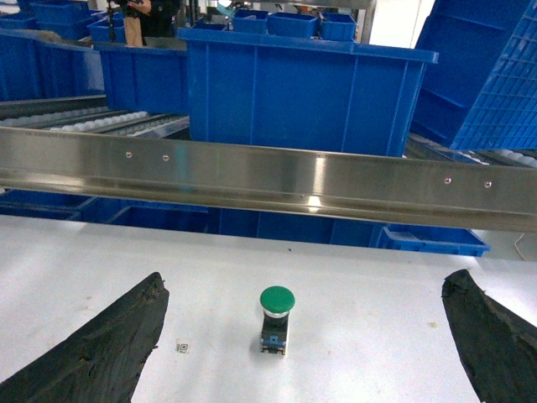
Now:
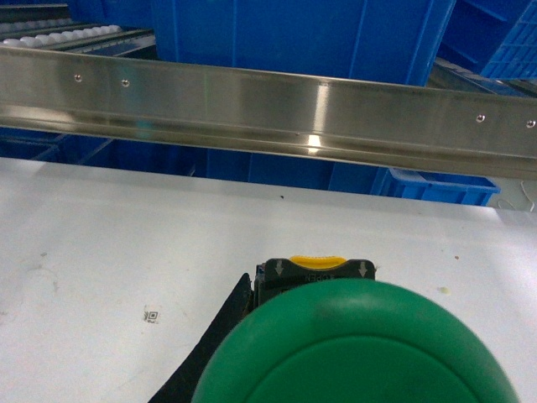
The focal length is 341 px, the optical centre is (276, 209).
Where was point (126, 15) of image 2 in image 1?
[153, 103]
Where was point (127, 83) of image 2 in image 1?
[167, 158]
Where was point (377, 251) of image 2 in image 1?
[374, 293]
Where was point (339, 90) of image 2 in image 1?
[334, 161]
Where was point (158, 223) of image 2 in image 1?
[184, 272]
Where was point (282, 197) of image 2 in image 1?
[290, 250]
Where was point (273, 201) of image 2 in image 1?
[282, 253]
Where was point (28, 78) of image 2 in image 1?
[90, 155]
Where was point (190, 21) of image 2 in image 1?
[218, 112]
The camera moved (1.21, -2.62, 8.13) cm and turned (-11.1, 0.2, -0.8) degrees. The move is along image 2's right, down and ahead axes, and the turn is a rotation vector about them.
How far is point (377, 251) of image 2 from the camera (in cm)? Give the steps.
Same point in image 1: (374, 293)
Lens distortion: small
Corrected for the turn = (374, 293) rotated by (11.1, -0.2, 0.8) degrees = (369, 227)
Parallax in y = 227 - 251 = -24 px
Pixels from centre = 227 - 209 = 18 px
Depth = (focal length * move down - pixels from centre * move ahead) / parallax = (341 * (-2.62) - 18 * 8.13) / (-24) = (-893.42 - 146.34) / (-24) = -1039.76 / (-24) = 43.3 cm
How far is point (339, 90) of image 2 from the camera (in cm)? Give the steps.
Same point in image 1: (334, 161)
Lens distortion: small
Corrected for the turn = (334, 161) rotated by (11.1, -0.2, 0.8) degrees = (337, 92)
Parallax in x = 337 - 339 = -2 px, too small to triangulate
Depth: about 36.2 cm
